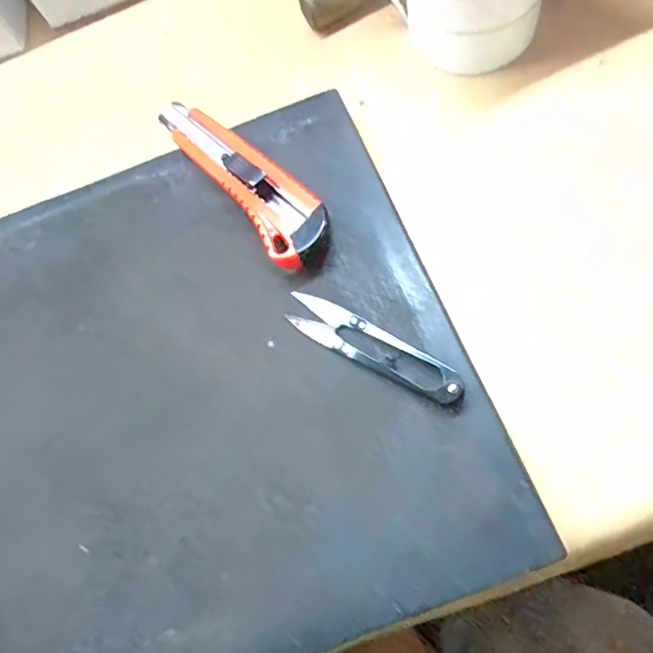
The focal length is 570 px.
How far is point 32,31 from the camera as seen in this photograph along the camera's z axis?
0.467 meters

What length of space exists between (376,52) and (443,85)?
0.190ft

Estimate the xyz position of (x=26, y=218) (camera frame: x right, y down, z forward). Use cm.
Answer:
(-18.7, -6.8, 35.3)

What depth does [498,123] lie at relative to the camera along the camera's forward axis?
1.174 feet

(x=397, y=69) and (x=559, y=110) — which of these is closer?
(x=559, y=110)

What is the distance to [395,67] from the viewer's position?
0.396m

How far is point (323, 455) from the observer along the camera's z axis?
0.272 meters

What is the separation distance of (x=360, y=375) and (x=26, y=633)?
7.75 inches

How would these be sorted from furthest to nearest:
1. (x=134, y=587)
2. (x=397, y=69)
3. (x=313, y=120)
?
(x=397, y=69) → (x=313, y=120) → (x=134, y=587)

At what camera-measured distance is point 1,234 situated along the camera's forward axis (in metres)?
0.349

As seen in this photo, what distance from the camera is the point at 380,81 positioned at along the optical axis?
392 millimetres

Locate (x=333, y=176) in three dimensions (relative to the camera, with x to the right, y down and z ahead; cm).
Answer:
(0.4, -8.9, 33.3)

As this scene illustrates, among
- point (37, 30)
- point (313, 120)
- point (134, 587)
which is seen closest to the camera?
point (134, 587)

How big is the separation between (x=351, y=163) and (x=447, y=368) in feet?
0.454

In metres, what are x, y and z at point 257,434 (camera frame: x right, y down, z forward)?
(-0.034, 0.054, 0.279)

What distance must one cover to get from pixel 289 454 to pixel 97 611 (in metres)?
0.113

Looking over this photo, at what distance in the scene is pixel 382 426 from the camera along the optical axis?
0.881 feet

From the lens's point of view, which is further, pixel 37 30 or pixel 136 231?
pixel 37 30

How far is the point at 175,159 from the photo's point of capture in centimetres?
35.1

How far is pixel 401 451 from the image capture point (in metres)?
0.264

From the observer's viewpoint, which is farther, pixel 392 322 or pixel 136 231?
pixel 136 231

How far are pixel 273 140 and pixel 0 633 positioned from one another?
0.296 m

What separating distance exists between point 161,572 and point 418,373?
0.498 ft
